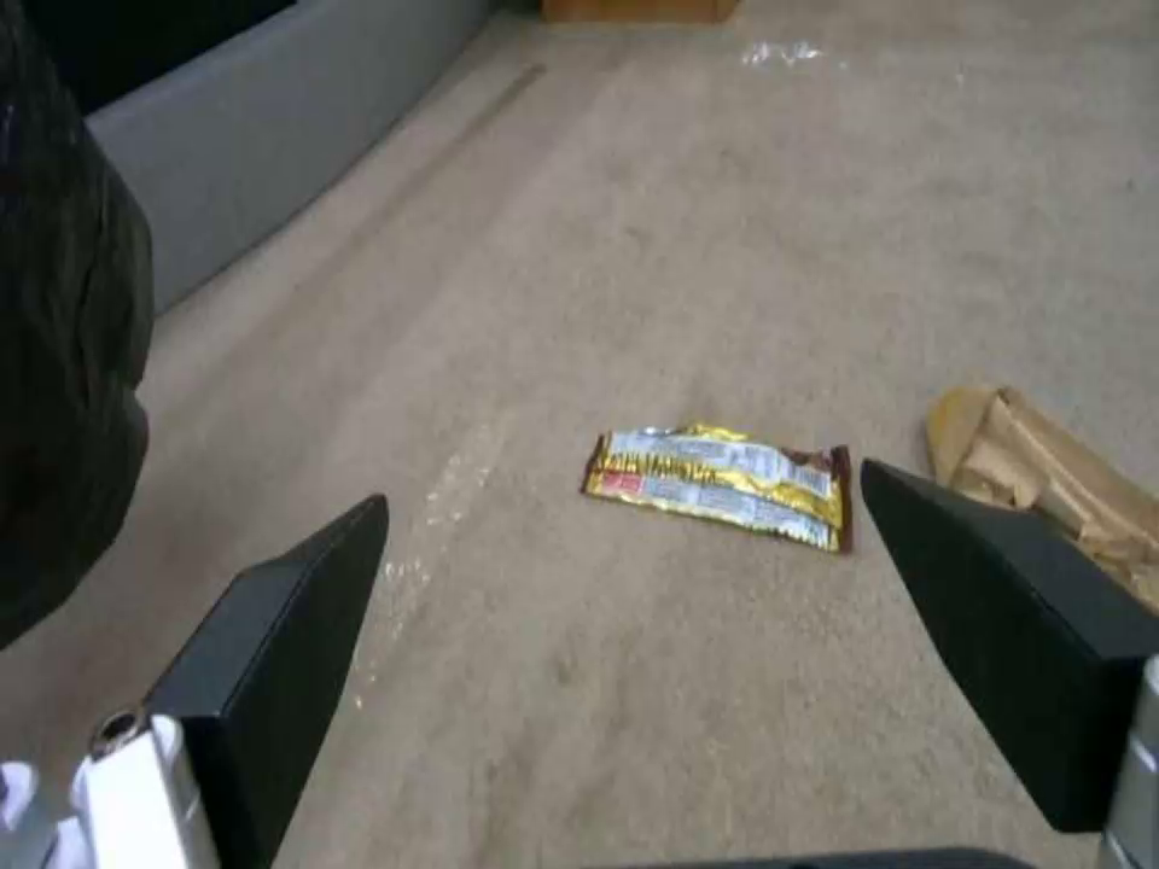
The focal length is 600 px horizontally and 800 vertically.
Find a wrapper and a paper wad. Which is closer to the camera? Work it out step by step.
Wrapper: pixel (721, 483), depth ≈ 46.3 cm
Paper wad: pixel (1050, 471), depth ≈ 37.6 cm
Compare the depths: 37.6 < 46.3
Answer: paper wad
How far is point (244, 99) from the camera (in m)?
0.770
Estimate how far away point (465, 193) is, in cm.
84.0
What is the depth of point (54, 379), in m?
0.219
